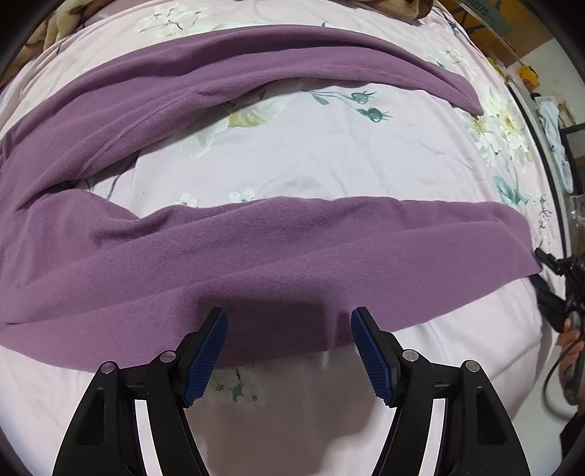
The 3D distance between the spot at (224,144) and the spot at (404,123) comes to 17.2 centimetres.
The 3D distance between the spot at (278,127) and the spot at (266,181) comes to 5.2 centimetres.
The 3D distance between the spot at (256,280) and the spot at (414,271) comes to 9.9 centimetres.
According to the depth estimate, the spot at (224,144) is 15.5 centimetres from the camera.
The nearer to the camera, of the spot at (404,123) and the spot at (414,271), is the spot at (414,271).
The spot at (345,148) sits 16.5 centimetres from the camera.
